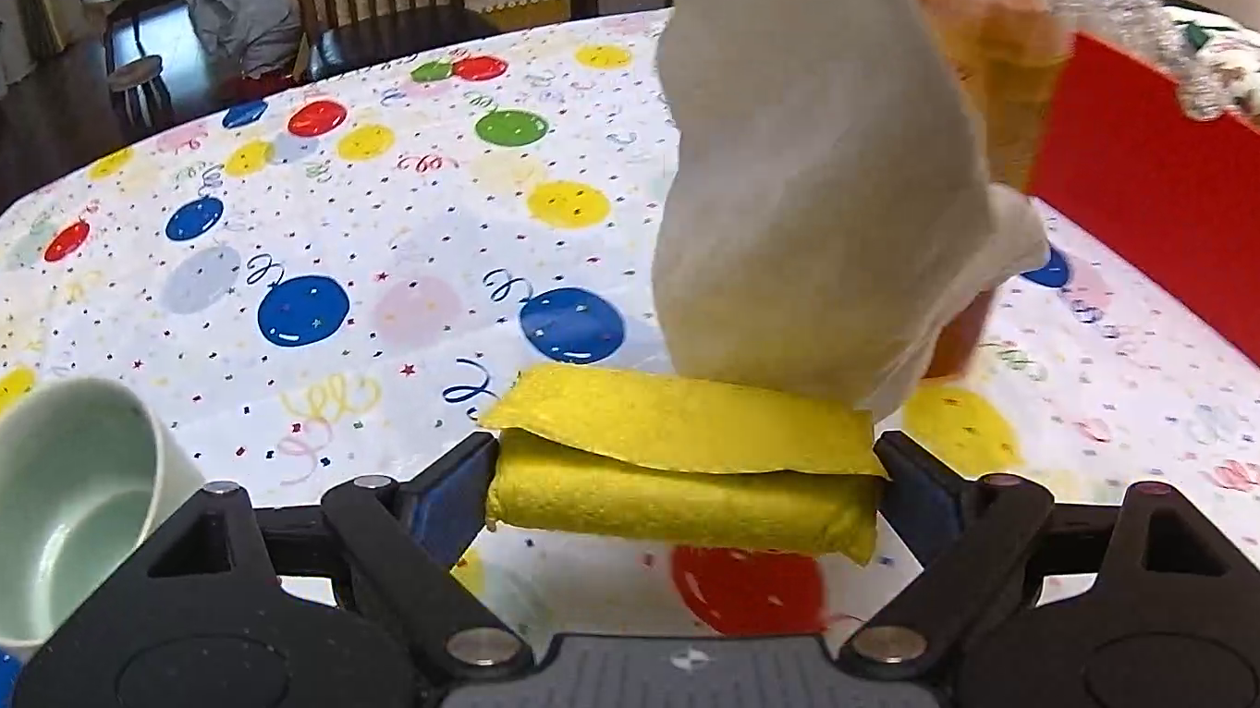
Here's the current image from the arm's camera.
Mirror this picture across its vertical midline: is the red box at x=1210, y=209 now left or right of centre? Left.
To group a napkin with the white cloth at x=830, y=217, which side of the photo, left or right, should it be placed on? Right.
